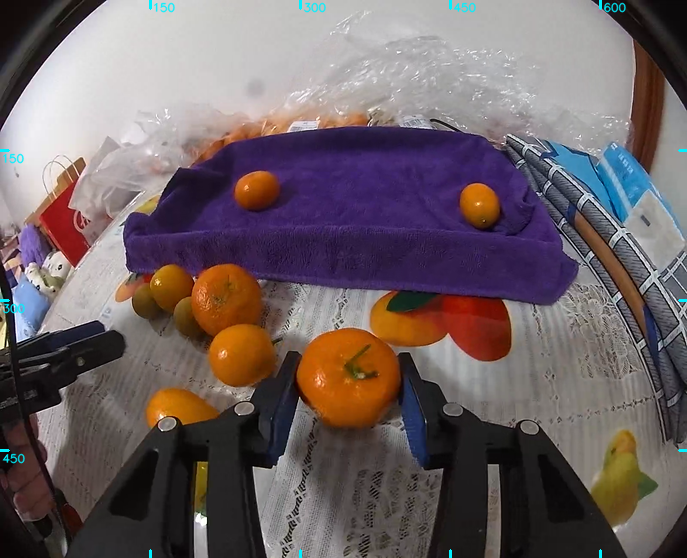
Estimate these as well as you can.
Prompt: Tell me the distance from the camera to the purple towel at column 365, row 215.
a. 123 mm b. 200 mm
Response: b.

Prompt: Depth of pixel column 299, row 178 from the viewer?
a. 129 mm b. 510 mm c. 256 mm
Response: c.

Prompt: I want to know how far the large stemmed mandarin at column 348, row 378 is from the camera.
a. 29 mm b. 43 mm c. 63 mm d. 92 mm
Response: d.

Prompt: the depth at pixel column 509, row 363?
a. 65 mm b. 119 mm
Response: b.

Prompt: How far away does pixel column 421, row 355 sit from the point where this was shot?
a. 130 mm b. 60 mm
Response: a.

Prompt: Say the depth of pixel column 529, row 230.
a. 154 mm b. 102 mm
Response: a.

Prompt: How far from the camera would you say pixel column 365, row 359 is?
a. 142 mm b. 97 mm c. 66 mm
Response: b.

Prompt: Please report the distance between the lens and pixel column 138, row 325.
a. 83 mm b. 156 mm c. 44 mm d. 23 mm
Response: b.

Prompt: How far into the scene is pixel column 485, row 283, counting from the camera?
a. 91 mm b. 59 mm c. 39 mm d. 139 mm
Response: d.

